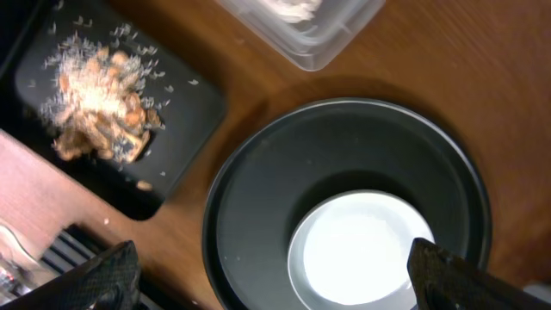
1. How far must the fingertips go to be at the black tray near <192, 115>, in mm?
282
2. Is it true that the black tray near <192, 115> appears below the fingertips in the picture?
no
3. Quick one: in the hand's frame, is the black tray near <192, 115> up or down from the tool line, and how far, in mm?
36 down
